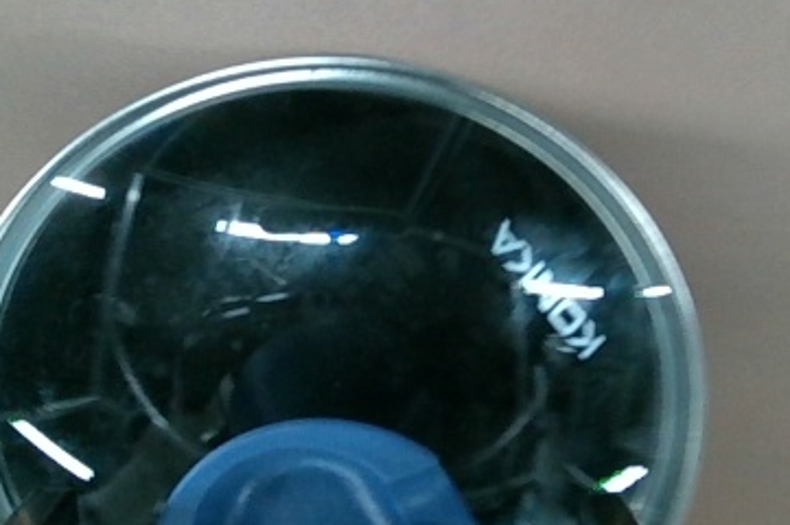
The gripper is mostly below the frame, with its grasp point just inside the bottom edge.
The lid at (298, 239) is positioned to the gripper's left.
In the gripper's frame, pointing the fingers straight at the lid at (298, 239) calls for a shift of 0.011m to the left and 0.045m up.
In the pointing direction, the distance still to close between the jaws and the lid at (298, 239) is 0.050m.
